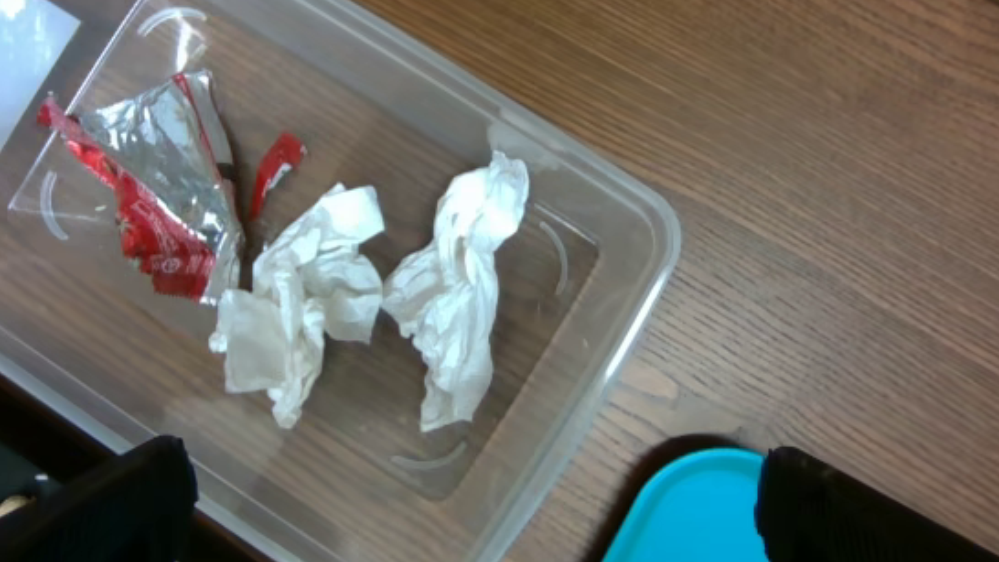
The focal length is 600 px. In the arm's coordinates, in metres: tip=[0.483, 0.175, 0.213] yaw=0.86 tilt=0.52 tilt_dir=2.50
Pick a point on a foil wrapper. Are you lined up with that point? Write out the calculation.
Foil wrapper: at (149, 141)
Where the gripper would land: (489, 357)
Error right in the image ~ -0.181 m
Error up in the image ~ 0.107 m
Image right, in the arm's axes = (cos(yaw), sin(yaw)) = (cos(0.86), sin(0.86)) = (0.652, 0.758)
Image up, in the arm's axes = (-sin(yaw), cos(yaw)) = (-0.758, 0.652)
Move = error right * image right + error up * image up = -0.181 * (0.652, 0.758) + 0.107 * (-0.758, 0.652) = (-0.199, -0.067) m
Target = tip + move = (0.483, 0.175) + (-0.199, -0.067) = (0.284, 0.108) m
Length of the move = sqrt((-0.199)**2 + (-0.067)**2) = 0.210 m
Lined up (within 0.02 m)? 0.210 >= 0.02, so no
